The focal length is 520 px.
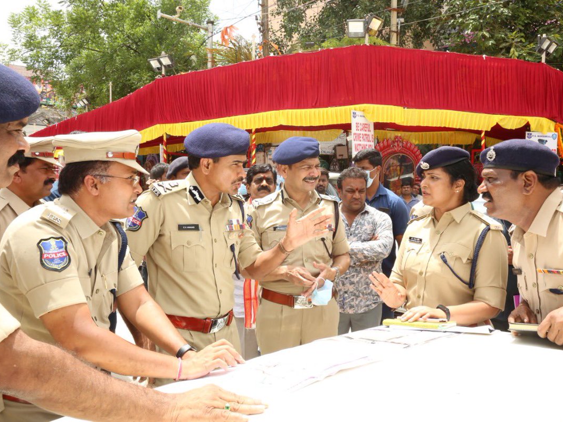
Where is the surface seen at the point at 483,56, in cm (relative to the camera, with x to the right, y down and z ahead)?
(389, -299, 1011)

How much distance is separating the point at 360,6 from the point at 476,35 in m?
6.15

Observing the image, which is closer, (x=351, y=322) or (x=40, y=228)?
(x=40, y=228)

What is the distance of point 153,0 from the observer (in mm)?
27042

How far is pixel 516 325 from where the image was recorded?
79.7 inches

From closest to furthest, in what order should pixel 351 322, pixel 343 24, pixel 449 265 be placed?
pixel 449 265 → pixel 351 322 → pixel 343 24

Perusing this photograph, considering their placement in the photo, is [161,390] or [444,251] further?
[444,251]

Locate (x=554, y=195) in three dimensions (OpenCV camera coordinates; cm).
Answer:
(115, -6, 219)

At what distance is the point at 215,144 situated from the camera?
8.67 ft

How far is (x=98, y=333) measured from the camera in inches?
65.6

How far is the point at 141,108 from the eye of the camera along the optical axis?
13.0 m

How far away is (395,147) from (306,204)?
339 inches

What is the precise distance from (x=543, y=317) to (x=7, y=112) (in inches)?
83.7

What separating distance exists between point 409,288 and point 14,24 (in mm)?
31273

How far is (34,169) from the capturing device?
3101mm

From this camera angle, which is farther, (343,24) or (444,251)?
(343,24)

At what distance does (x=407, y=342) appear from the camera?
1983 mm

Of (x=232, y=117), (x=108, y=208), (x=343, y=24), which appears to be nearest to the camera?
(x=108, y=208)

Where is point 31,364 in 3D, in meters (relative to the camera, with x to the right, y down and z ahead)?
(-0.53, 0.32, 1.11)

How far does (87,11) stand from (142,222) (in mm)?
27275

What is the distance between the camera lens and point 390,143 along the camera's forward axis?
462 inches

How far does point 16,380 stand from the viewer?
110 cm

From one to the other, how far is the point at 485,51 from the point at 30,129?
26.5 m
